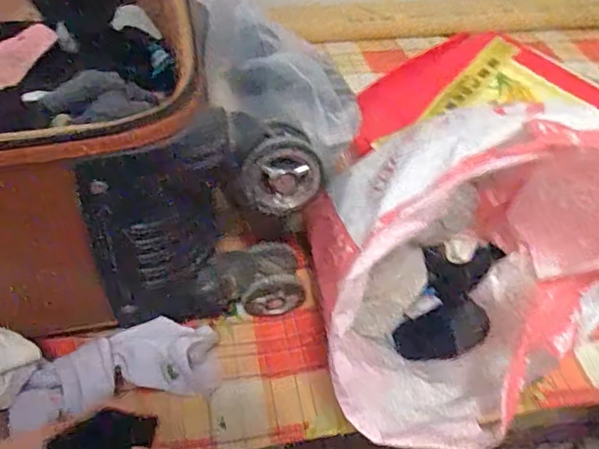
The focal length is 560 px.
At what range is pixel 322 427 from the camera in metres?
0.418

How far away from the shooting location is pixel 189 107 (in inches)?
12.98

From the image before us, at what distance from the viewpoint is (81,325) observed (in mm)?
428

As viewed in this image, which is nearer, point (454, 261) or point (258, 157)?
point (258, 157)

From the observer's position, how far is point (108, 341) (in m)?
0.419

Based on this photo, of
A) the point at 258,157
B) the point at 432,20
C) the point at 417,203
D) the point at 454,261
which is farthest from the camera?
the point at 432,20

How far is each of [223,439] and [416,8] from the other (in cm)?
65.1

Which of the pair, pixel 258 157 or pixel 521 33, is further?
pixel 521 33

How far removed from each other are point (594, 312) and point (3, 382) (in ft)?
1.282

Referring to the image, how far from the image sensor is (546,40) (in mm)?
843

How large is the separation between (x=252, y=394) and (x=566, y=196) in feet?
0.890

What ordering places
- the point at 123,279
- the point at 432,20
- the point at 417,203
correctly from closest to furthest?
the point at 417,203
the point at 123,279
the point at 432,20

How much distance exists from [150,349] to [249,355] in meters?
0.085

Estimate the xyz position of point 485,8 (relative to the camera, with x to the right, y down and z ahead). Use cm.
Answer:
(25.9, -30.4, 82.3)

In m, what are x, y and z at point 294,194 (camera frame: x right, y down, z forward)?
(-0.004, -0.020, 0.376)

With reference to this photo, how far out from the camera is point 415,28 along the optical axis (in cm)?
81.9

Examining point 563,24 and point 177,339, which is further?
point 563,24

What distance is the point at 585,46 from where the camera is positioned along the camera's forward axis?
841mm

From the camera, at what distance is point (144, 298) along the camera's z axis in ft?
1.392

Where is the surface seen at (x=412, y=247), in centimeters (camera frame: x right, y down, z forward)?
(8.4, 1.8, 43.6)

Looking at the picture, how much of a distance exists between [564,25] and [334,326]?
71.5 centimetres

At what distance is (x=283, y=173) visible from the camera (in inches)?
14.33

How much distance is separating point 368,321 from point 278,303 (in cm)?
9.1
